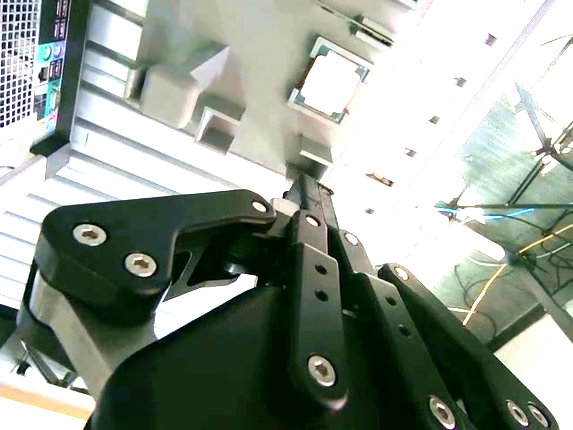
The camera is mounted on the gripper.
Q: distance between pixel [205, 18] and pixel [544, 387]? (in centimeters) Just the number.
187.2
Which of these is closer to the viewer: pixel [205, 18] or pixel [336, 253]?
pixel [336, 253]
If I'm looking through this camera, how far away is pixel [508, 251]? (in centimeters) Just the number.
137.2
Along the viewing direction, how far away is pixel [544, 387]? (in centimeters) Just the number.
147.0
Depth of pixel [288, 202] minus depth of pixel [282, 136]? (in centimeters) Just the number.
-21.9
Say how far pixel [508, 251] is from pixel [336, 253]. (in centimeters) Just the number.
152.2
